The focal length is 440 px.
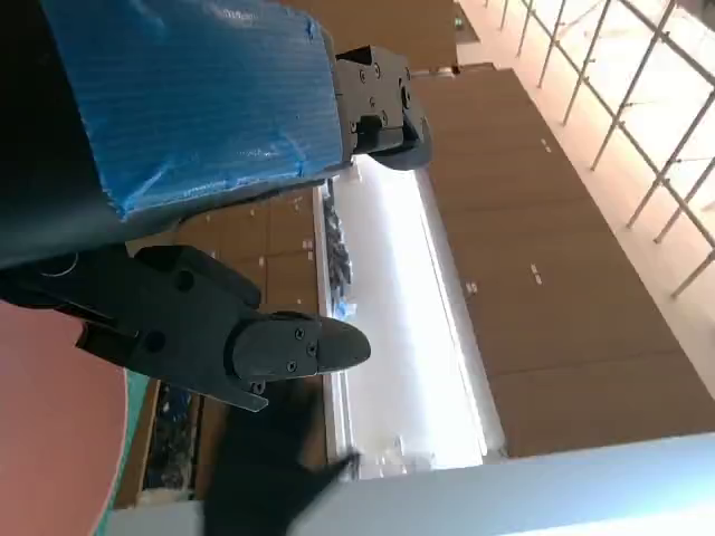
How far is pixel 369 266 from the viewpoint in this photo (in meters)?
2.486

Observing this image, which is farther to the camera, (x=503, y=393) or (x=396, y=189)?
(x=396, y=189)

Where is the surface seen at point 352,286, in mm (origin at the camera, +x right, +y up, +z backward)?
(-20, -86, -2410)

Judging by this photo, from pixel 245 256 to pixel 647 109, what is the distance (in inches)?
103.45

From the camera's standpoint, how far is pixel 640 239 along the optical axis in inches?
97.93

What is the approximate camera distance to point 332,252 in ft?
8.244

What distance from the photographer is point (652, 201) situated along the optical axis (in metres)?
2.585

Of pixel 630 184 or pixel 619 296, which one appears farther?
pixel 630 184

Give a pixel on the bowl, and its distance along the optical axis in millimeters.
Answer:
[45, 437], 299 millimeters

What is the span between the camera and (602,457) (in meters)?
0.996

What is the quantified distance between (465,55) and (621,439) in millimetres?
3136

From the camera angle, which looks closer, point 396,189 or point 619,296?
point 619,296

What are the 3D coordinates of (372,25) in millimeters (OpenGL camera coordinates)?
(91, 1367, -2419)

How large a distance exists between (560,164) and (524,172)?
207 millimetres

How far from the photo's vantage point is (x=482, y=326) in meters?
1.894

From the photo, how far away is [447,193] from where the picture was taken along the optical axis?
234.8 cm

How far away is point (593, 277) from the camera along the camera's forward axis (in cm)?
197.4

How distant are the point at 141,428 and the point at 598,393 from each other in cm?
167.6
